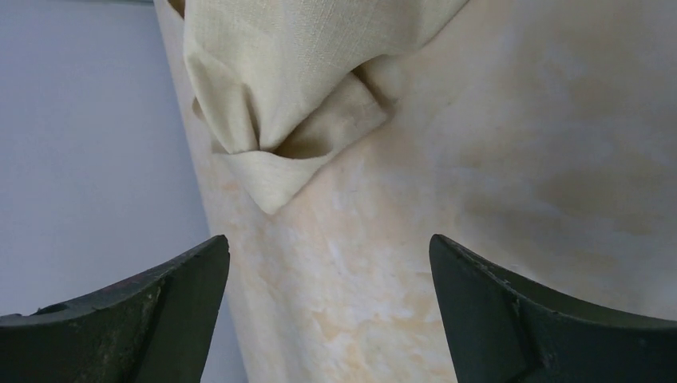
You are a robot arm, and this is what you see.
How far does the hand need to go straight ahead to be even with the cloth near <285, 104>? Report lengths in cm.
Approx. 8.9 cm.

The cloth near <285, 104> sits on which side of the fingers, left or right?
Left.

